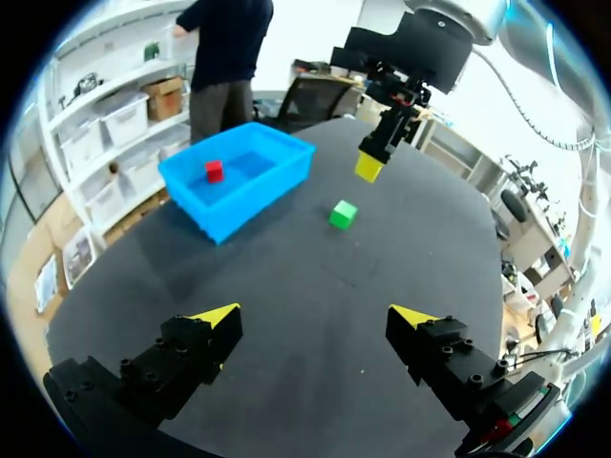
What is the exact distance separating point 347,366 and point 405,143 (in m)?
0.78

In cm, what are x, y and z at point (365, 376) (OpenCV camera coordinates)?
(5.9, 16.4, 18.4)

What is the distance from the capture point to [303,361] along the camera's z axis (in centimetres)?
18.5

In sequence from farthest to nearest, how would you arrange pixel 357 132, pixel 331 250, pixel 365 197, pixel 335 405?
1. pixel 357 132
2. pixel 365 197
3. pixel 331 250
4. pixel 335 405

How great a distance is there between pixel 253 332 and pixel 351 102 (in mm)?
2065

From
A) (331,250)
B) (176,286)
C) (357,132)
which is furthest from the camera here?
(357,132)

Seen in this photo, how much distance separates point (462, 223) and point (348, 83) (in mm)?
1117

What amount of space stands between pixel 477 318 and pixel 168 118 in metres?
1.60

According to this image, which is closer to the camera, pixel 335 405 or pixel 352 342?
pixel 335 405

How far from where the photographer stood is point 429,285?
283 millimetres

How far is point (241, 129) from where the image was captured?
0.35 m

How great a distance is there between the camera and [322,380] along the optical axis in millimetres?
174

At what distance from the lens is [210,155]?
0.32 m

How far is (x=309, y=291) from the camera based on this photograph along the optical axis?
0.797ft

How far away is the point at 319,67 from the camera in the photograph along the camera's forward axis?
196.4cm

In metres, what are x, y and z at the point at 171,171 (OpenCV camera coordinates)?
(-0.239, -0.104, 0.264)

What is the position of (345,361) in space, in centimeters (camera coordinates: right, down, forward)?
(3.5, 14.4, 19.3)

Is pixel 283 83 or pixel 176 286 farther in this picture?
pixel 283 83

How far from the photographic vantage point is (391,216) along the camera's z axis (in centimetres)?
37.1

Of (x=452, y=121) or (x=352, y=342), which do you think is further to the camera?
(x=452, y=121)

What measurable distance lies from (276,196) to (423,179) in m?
0.44

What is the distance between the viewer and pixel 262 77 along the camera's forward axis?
1.65m

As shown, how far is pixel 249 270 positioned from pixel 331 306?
0.11 metres
